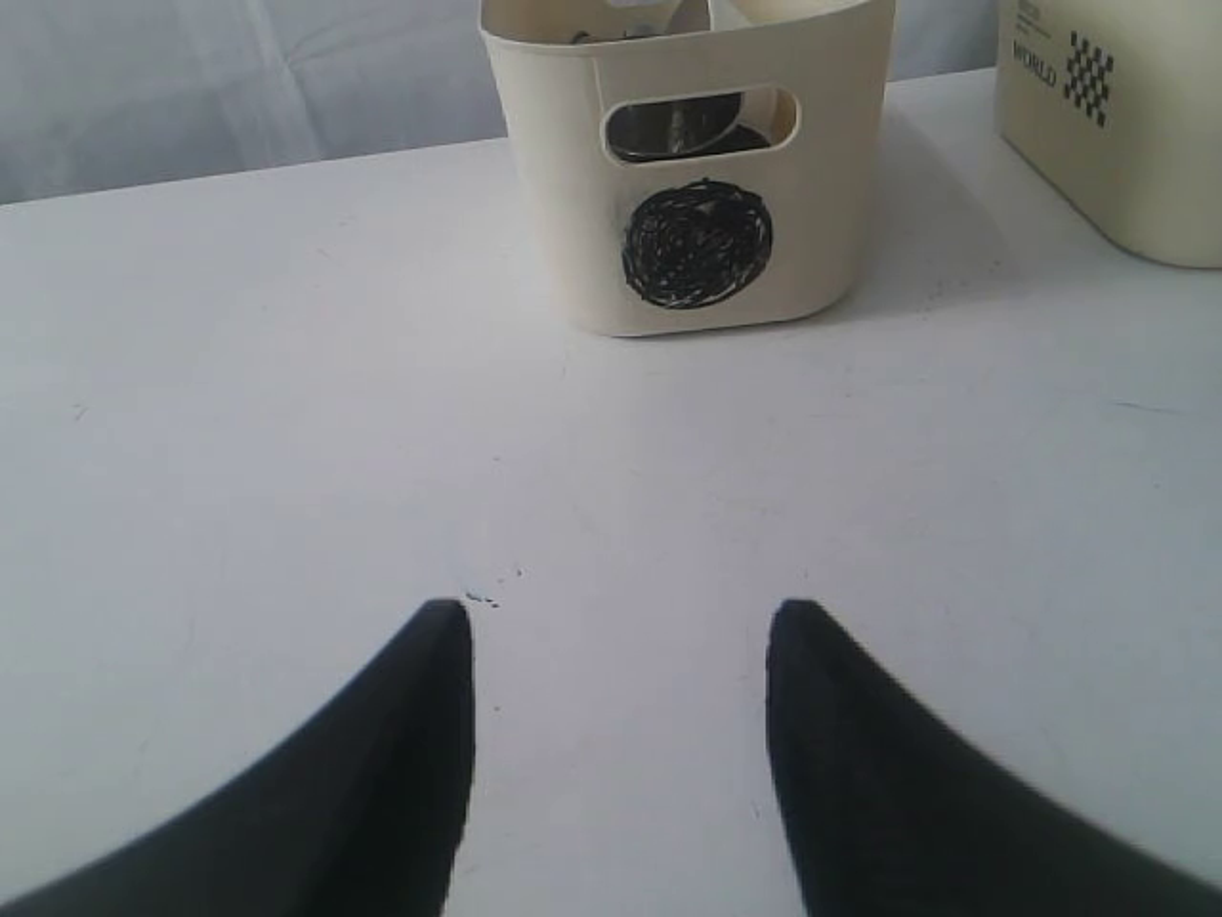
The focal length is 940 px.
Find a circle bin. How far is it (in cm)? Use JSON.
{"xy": [722, 237], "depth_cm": 40.7}
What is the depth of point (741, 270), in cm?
42.0
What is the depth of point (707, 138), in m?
0.42
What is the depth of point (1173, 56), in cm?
39.6
